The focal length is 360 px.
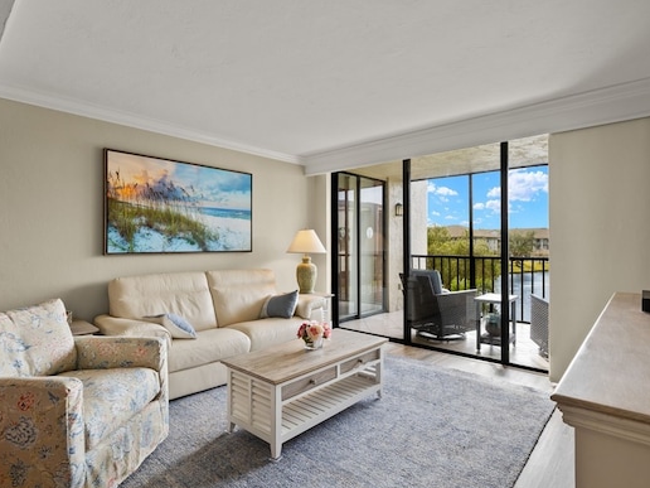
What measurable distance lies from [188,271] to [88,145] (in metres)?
1.42

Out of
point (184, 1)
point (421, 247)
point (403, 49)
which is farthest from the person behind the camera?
point (421, 247)

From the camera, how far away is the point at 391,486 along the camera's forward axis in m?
1.79

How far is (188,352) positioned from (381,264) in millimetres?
2920

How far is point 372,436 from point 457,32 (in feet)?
7.95

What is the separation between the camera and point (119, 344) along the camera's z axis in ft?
7.51

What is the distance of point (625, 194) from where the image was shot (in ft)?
8.76

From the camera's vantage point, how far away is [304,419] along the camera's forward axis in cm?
222

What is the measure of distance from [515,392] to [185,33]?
335cm

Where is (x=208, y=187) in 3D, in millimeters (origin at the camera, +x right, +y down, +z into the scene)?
(-1235, -606, 4009)

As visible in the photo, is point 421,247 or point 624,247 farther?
point 421,247

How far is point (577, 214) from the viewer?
289 cm

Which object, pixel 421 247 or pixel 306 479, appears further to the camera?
pixel 421 247

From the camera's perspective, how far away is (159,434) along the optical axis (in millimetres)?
2177

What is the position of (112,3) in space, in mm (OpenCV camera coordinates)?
(-1028, -1174, 1865)

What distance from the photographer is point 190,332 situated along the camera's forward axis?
3.06 metres

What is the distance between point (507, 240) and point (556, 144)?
0.96 m

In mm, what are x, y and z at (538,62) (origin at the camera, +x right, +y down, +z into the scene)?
(1402, -1187, 2286)

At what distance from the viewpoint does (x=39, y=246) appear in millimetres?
3043

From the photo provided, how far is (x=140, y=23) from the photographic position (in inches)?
79.7

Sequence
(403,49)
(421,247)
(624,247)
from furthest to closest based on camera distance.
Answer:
(421,247) → (624,247) → (403,49)

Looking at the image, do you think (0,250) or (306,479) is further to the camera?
(0,250)

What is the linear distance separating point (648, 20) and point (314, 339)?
2.65 meters
